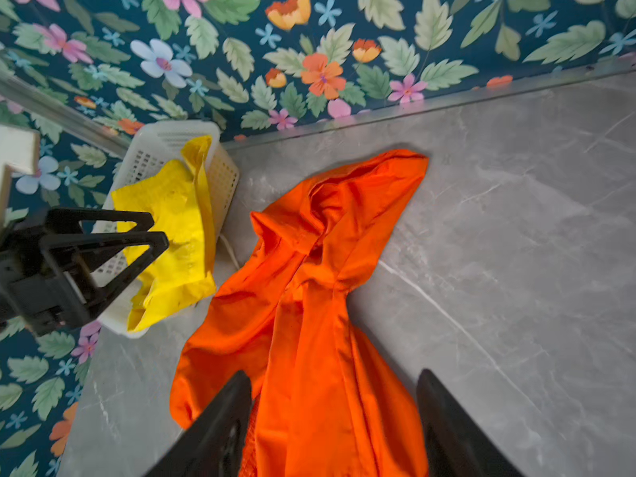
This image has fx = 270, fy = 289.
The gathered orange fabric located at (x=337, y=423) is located 10.2 inches from the end effector's fingertips.
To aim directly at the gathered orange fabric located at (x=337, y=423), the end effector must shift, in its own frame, down.
